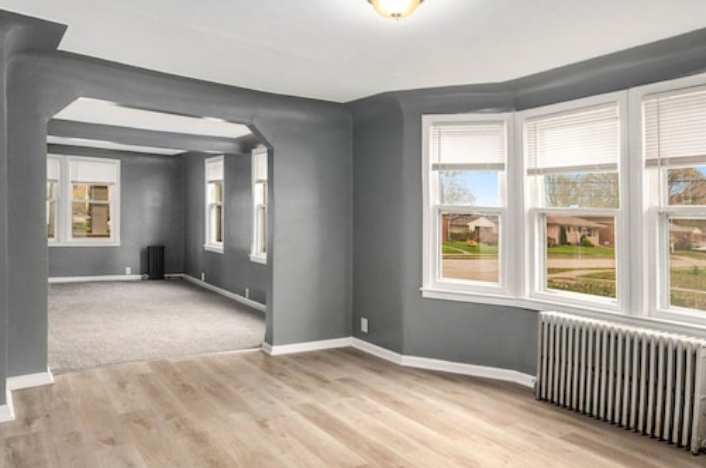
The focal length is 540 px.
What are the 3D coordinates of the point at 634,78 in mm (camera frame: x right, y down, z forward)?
(1900, -1047, 3725)

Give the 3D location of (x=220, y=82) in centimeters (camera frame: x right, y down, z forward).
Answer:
(-112, -128, 461)

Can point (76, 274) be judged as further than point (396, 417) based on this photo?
Yes

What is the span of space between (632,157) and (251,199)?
5.47m

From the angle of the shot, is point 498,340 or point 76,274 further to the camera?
point 76,274

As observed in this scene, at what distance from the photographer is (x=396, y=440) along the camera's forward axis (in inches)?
128

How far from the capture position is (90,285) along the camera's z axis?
962 centimetres

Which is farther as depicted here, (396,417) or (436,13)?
(396,417)

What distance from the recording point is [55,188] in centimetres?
997

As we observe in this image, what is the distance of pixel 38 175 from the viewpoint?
400cm

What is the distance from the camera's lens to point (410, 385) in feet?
14.2

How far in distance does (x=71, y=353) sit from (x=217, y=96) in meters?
2.80

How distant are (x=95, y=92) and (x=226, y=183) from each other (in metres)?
4.67

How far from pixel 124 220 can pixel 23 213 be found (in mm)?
6968

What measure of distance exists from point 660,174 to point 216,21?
117 inches

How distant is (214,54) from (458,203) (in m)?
2.37

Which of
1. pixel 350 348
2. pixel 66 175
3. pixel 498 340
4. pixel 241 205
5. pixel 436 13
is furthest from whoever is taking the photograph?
pixel 66 175

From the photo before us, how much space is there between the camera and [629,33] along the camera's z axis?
331cm

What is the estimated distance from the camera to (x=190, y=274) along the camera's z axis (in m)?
10.6

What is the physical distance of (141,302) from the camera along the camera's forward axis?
8.00 m

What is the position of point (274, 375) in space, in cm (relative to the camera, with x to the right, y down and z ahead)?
(-67, 120, 452)

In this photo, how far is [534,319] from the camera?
4358 millimetres

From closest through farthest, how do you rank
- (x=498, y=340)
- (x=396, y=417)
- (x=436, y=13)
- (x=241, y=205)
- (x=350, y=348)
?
1. (x=436, y=13)
2. (x=396, y=417)
3. (x=498, y=340)
4. (x=350, y=348)
5. (x=241, y=205)
